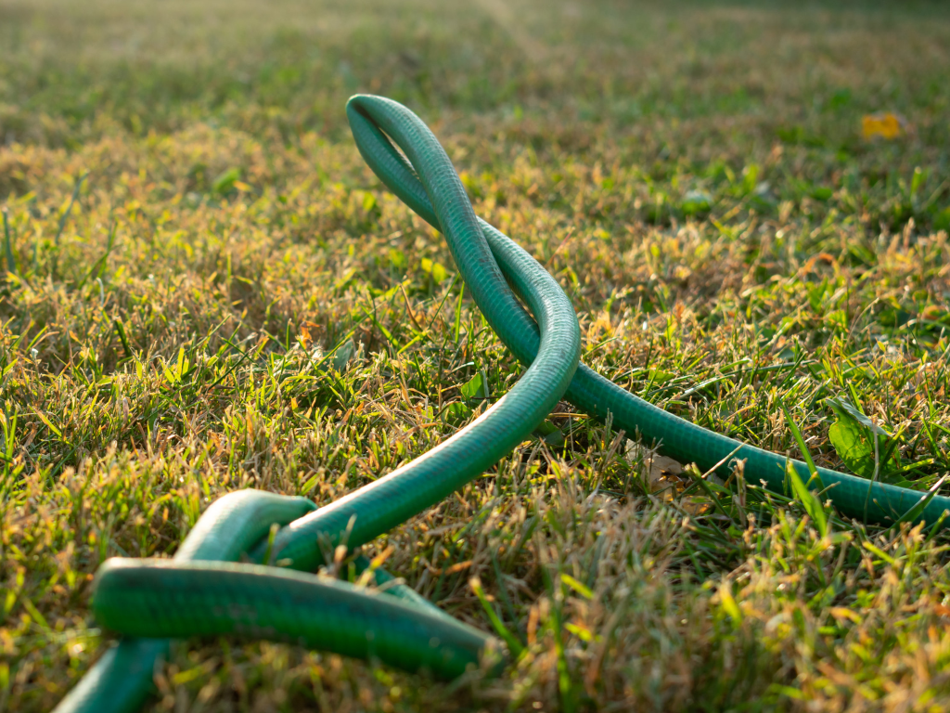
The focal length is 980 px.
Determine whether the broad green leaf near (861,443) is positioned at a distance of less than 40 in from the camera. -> Yes
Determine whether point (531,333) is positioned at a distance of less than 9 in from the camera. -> No
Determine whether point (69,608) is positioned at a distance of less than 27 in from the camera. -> Yes
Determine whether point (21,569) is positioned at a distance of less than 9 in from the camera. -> No
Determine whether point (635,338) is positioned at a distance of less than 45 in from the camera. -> Yes
